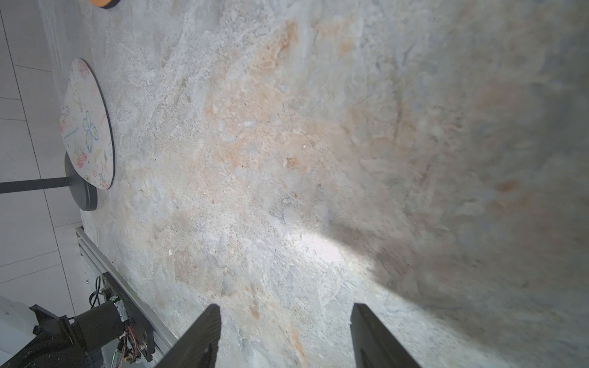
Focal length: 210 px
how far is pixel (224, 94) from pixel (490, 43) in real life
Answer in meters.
0.141 m
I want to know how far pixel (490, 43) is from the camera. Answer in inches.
2.8 in
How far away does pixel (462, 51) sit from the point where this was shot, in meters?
0.075 m
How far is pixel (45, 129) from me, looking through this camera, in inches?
18.8 in
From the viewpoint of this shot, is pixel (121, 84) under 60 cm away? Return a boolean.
true
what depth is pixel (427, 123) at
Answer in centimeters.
8.5 cm
